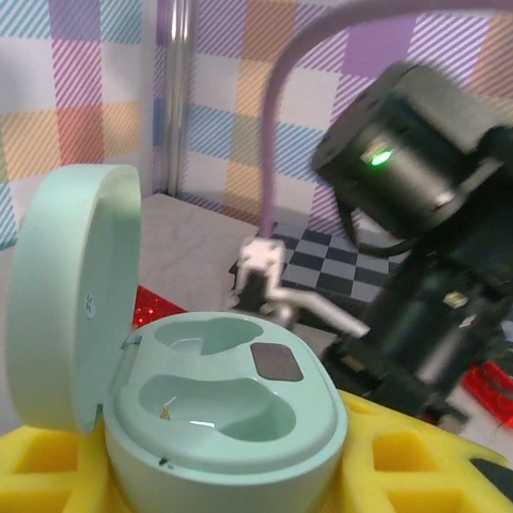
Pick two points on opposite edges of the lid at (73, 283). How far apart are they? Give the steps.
Physical span ≈ 4.0 cm
Endpoints: (55, 429), (88, 165)
Span in pixels = √((88 − 55)² + (429 − 165)²) = 266 px
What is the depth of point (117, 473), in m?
0.061
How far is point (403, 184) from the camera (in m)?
0.185
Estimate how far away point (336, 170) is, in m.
0.190
